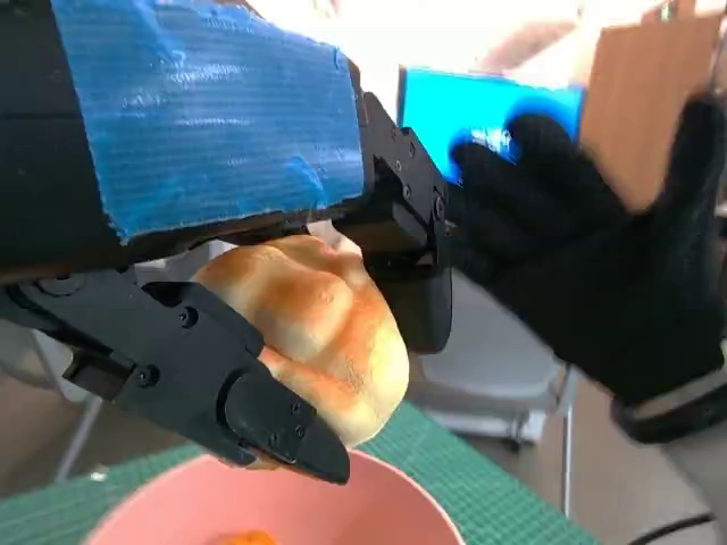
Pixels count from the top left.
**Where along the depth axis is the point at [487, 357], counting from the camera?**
117.0 cm

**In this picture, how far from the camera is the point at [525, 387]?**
120.4 cm

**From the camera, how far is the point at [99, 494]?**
37.0 cm

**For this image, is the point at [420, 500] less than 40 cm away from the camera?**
yep

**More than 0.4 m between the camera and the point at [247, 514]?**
nope

